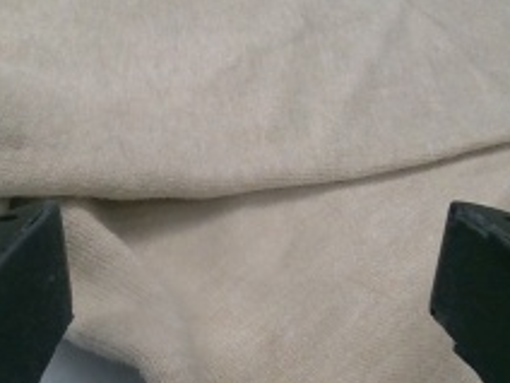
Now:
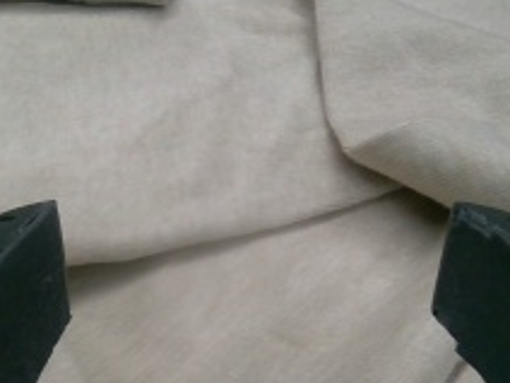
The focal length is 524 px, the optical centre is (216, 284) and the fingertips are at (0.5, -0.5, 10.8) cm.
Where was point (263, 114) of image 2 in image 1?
[336, 68]
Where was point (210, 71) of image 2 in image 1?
[282, 22]
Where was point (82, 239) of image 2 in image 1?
[165, 172]
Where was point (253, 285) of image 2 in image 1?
[330, 232]
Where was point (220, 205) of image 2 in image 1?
[297, 152]
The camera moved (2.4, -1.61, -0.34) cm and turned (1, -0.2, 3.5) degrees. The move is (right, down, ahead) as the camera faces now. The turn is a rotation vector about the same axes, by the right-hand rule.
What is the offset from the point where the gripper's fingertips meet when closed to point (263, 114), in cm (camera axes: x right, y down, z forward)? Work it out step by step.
Same point in image 1: (336, 68)
Lens distortion: small
Without the rotation = (336, 68) rotated by (-1, 0.2, -3.5) degrees = (324, 72)
Disparity in x = 324 - 263 = 61 px
Pixels from centre = 324 - 216 = 108 px
Depth = (focal length * move right - pixels from centre * move ahead) / disparity = (524 * 2.4 - 108 * (-0.34)) / 61 = (1257.6 - (-36.72)) / 61 = 1294.32 / 61 = 21.2 cm
Right of the camera = (x - centre x) * depth / focal length = (263 - 216) * 21.2 / 524 = 1.9 cm
Down from the camera = (y - centre y) * depth / focal length = (114 - 284) * 21.2 / 524 = -6.9 cm
Offset = (right, down, depth) - fingertips = (1.9, -6.9, 21.2) - (0.5, -0.5, 10.8) = (1.4, -6.4, 10.4) cm
Between the fingers? no
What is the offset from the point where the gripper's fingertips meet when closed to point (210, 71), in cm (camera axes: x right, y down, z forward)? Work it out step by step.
Same point in image 1: (282, 22)
Lens distortion: small
Without the rotation = (282, 22) rotated by (-1, 0.2, -3.5) degrees = (268, 30)
Disparity in x = 268 - 210 = 58 px
Pixels from centre = 268 - 216 = 52 px
Depth = (focal length * move right - pixels from centre * move ahead) / disparity = (524 * 2.4 - 52 * (-0.34)) / 58 = (1257.6 - (-17.68)) / 58 = 1275.28 / 58 = 22.0 cm
Right of the camera = (x - centre x) * depth / focal length = (210 - 216) * 22.0 / 524 = -0.3 cm
Down from the camera = (y - centre y) * depth / focal length = (71 - 284) * 22.0 / 524 = -8.9 cm
Offset = (right, down, depth) - fingertips = (-0.3, -8.9, 22.0) - (0.5, -0.5, 10.8) = (-0.8, -8.4, 11.2) cm
Between the fingers? no
